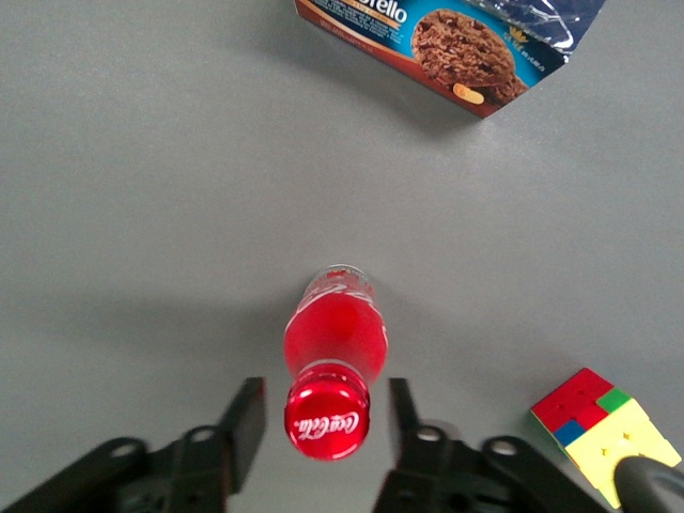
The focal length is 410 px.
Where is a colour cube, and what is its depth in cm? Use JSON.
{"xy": [599, 428], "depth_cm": 26.6}
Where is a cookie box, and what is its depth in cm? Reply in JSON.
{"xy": [449, 43], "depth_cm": 23.0}
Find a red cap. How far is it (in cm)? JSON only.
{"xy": [328, 419], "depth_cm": 12.6}
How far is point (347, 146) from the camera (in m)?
0.301
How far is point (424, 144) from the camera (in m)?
0.301
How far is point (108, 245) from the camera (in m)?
0.309
